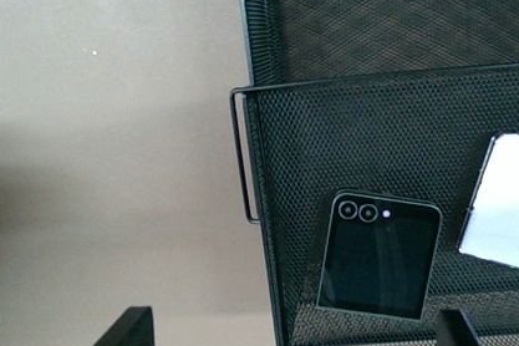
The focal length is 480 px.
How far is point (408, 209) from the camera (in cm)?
30.7
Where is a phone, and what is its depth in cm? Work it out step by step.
Position in the image: (382, 234)
Endpoints: (326, 247), (432, 262)
Size in the image = √((432 − 326)² + (262 − 247)²) = 107 px
Real size ≈ 7.0 cm
Depth = focal length × real size ÷ size in the image = 480 × 7.0 ÷ 107 = 31.4 cm
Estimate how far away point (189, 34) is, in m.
0.424
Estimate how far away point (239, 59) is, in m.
0.428
